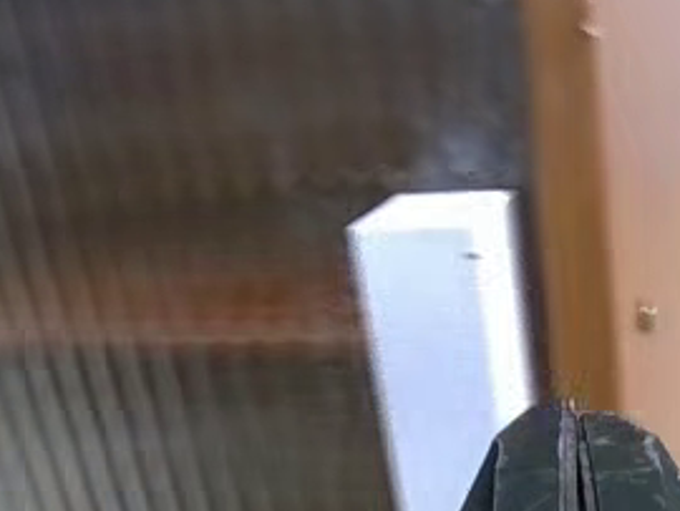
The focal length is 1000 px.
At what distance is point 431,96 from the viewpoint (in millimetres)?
152

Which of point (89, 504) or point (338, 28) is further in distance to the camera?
point (89, 504)

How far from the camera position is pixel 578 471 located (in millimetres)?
88

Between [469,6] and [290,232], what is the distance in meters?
0.047

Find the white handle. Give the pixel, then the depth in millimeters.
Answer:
(447,363), 136 millimeters

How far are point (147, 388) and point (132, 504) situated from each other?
2.7 centimetres

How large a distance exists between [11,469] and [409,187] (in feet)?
0.360

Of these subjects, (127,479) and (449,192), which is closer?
(449,192)

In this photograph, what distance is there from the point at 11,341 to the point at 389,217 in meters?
0.089

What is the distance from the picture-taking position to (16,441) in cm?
20.8

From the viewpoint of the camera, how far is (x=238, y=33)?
163mm

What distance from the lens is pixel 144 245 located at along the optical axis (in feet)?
0.597

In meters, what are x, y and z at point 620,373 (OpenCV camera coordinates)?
(0.039, 0.016, 0.135)

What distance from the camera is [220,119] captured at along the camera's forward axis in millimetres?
169

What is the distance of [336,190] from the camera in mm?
163

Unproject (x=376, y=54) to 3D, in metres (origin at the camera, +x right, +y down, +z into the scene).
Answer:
(0.006, -0.030, 0.154)

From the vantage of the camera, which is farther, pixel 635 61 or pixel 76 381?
pixel 76 381

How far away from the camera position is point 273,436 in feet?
0.600
